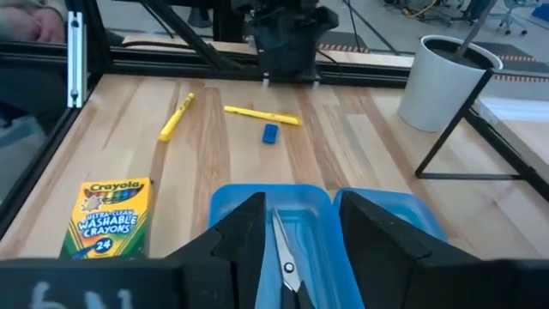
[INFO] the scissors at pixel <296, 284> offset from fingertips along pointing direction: 12.5 centimetres
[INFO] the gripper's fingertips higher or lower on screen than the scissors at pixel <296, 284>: higher
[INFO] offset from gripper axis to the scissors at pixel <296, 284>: 0.8 centimetres to the right / 16.8 centimetres down
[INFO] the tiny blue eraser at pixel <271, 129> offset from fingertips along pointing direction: 35.1 centimetres
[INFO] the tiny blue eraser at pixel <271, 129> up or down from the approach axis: down
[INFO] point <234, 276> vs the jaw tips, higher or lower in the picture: lower
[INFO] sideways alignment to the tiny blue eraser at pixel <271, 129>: 2.2 centimetres to the left
